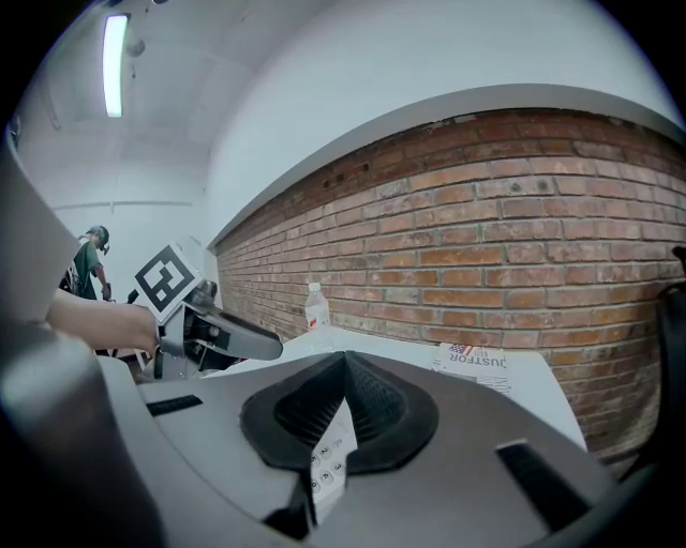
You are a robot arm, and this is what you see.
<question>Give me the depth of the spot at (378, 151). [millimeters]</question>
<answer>About 500 millimeters.</answer>
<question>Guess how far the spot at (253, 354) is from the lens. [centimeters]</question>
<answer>About 16.0 centimeters.</answer>
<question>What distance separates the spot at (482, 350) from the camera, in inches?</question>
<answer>About 12.6 inches.</answer>
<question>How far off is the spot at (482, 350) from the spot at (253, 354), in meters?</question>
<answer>About 0.502 meters.</answer>
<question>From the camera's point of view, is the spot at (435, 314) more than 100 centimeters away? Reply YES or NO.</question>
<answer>NO.</answer>
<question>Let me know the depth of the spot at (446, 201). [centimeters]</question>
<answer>About 40.2 centimeters.</answer>
